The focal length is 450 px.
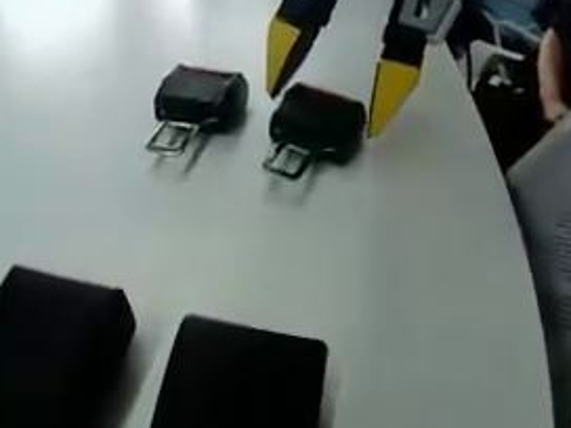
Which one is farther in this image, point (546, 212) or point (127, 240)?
point (546, 212)

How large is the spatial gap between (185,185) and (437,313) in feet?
0.433

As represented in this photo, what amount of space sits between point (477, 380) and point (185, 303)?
12.4 centimetres

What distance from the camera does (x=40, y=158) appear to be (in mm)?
216

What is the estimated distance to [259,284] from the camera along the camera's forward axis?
0.584 feet

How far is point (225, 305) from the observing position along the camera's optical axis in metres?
0.168

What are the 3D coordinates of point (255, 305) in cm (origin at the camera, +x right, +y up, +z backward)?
(-1.2, -3.6, -17.1)

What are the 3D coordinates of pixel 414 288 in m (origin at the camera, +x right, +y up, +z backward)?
(0.058, -0.031, -0.189)

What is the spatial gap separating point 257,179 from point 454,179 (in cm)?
12.0

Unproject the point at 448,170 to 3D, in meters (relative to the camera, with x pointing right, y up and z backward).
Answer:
(0.100, 0.028, -0.258)

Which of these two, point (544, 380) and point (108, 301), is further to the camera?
point (544, 380)

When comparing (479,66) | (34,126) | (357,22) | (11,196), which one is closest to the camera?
(11,196)

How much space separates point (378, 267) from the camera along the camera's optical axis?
0.638ft

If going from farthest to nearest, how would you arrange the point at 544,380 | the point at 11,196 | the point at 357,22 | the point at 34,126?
the point at 357,22
the point at 34,126
the point at 11,196
the point at 544,380

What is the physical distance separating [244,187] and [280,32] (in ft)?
0.335

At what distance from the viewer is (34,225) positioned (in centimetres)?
18.2

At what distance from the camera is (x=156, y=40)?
13.37 inches

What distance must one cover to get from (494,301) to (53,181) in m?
0.226

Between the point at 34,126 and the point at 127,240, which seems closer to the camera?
the point at 127,240

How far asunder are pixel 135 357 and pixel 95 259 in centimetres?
5.1

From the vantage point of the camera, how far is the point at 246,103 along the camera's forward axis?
0.273 metres

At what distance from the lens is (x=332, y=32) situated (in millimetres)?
407

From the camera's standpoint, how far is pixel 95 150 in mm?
226
